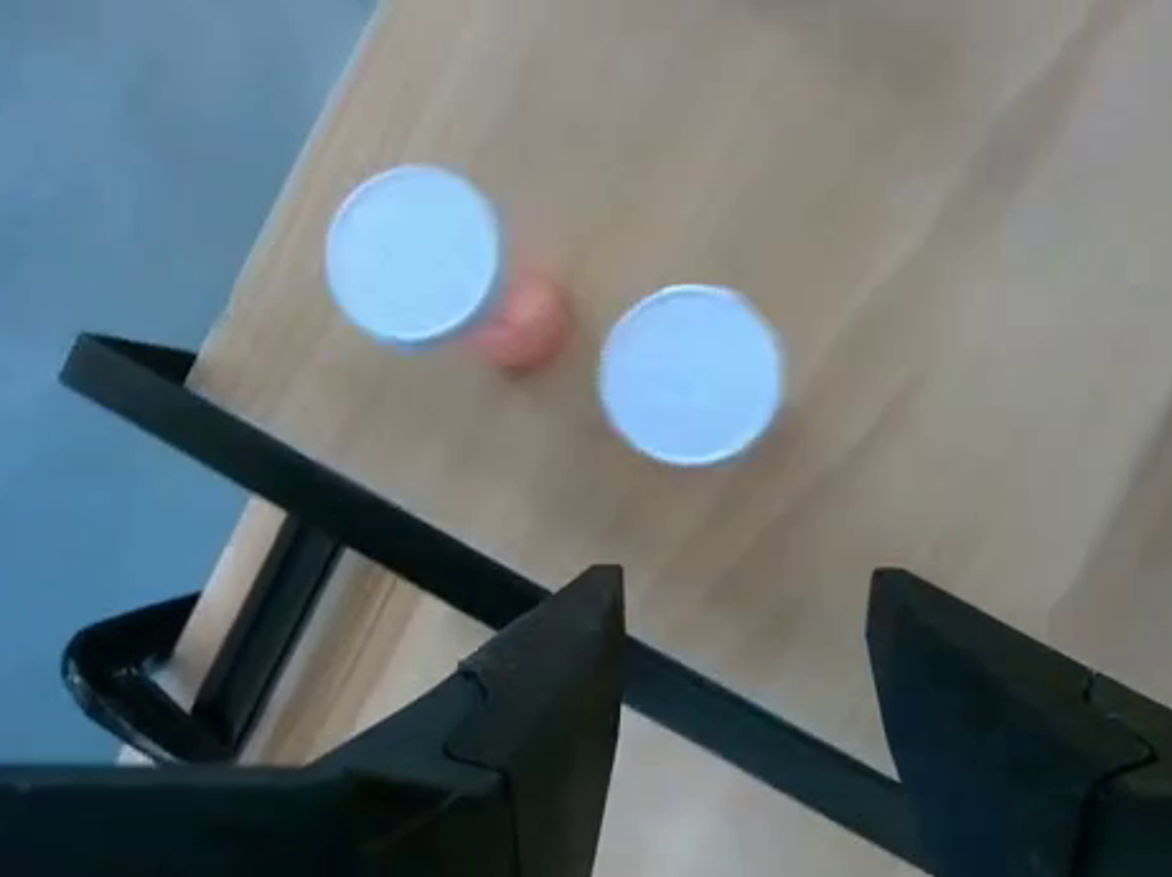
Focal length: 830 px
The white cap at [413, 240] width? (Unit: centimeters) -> Probably around 3 cm.
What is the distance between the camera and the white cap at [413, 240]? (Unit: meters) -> 0.12 m or so.
